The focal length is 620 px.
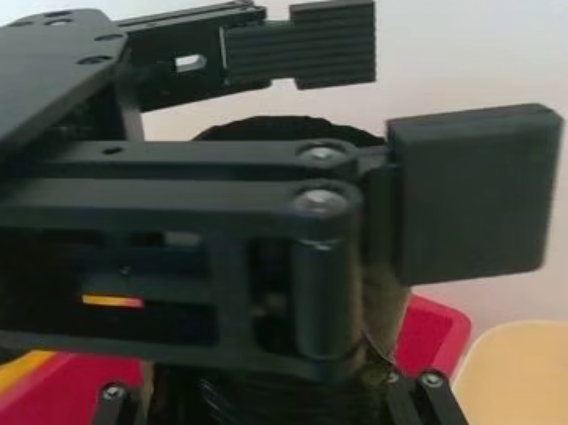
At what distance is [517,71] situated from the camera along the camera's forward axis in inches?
14.33

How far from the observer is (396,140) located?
7.7cm

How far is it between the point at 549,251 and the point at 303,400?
32.9 cm

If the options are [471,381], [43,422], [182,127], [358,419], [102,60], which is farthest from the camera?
[182,127]

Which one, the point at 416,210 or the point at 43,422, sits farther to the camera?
the point at 43,422

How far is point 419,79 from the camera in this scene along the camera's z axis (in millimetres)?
391

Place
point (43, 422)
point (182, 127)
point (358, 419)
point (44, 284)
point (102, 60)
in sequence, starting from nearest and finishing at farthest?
point (44, 284), point (102, 60), point (358, 419), point (43, 422), point (182, 127)

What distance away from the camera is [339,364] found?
0.076 m

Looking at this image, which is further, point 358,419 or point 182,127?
point 182,127

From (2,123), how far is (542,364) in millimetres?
344

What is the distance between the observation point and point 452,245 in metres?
0.077

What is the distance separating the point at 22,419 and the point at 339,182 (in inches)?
10.59

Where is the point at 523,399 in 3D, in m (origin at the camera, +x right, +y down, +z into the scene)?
(0.136, 0.106, 0.359)

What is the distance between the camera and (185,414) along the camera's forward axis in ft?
0.396

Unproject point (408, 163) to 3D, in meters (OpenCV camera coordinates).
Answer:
(0.015, -0.006, 0.077)

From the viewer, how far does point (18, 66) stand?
89 mm

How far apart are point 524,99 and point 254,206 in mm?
338

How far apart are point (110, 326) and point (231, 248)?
0.017 metres

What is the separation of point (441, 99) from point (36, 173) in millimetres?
353

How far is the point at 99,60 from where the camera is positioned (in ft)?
0.291

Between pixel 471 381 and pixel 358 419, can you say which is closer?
pixel 358 419

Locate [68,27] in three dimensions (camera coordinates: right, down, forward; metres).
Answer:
(-0.040, -0.034, 0.112)

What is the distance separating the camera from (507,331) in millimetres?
343
